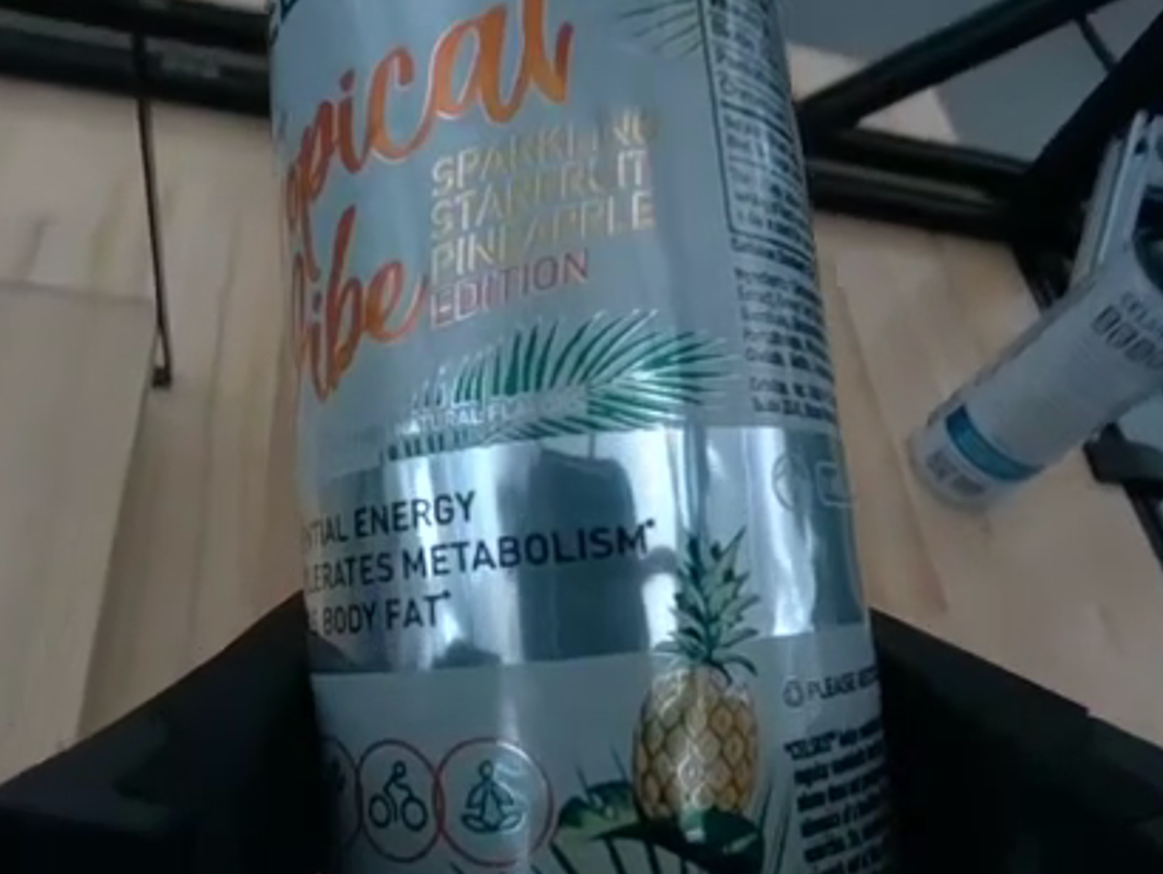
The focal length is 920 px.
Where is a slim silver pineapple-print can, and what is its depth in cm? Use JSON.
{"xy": [597, 676], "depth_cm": 7.1}
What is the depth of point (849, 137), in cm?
58.9
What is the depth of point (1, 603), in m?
0.289
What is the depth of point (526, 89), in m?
0.079
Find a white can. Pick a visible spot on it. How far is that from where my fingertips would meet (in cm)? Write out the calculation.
Where the fingertips would meet: at (610, 649), depth ~ 11.0 cm
White can: at (1153, 313), depth ~ 35.6 cm
Ahead = object depth - fingertip depth = 35.6 - 11.0 = 24.6 cm
Right of the fingertips ~ 23.6 cm
Down from the fingertips ~ -8.7 cm
Distance = sqrt(ahead**2 + right**2 + down**2) = sqrt(24.6**2 + 23.6**2 + (-8.7)**2) = 35.2 cm
